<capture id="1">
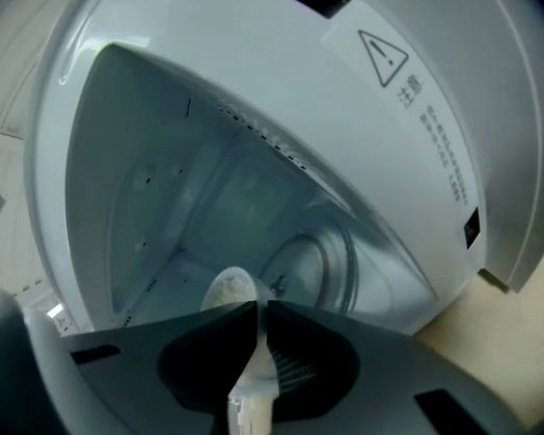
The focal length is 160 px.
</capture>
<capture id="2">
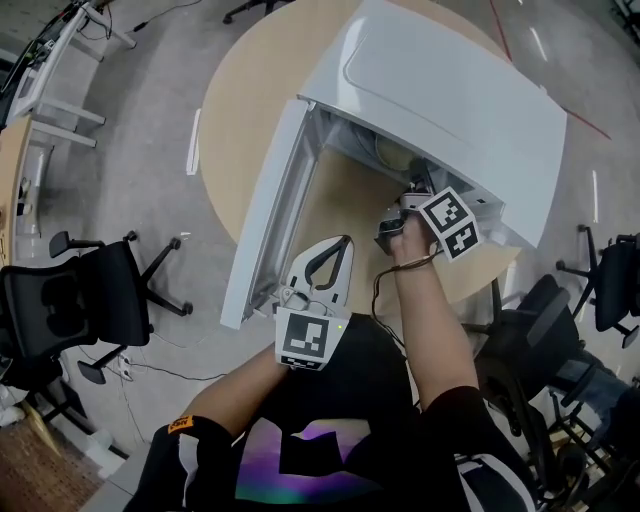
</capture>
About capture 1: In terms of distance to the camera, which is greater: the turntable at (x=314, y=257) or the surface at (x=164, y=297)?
the surface at (x=164, y=297)
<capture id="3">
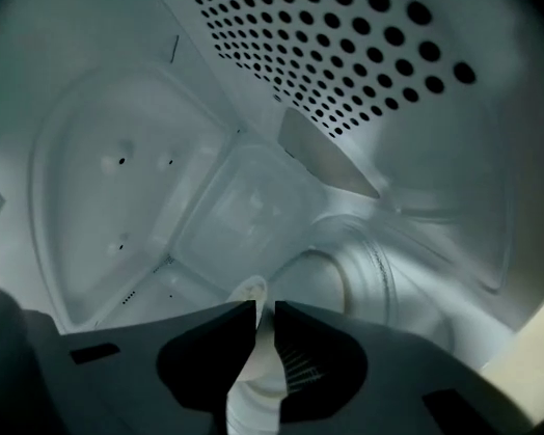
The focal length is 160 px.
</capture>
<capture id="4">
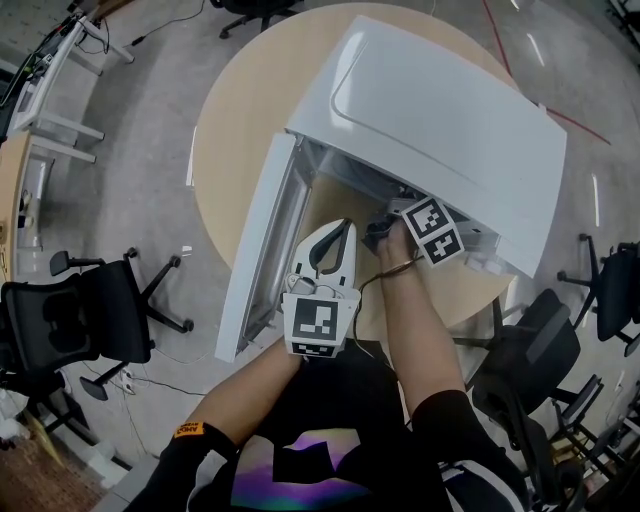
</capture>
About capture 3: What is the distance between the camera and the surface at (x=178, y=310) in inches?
8.9 inches
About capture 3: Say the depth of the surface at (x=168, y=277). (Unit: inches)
10.1 inches
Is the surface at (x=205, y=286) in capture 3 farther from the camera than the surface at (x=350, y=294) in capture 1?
yes
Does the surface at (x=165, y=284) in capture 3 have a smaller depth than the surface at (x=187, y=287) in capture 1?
yes
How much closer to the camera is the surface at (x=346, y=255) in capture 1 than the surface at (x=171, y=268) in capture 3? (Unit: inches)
4.7 inches
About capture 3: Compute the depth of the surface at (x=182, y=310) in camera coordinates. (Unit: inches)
9.1 inches
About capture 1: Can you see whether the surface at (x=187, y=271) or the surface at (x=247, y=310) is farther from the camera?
the surface at (x=187, y=271)
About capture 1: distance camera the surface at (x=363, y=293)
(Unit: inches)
4.5 inches
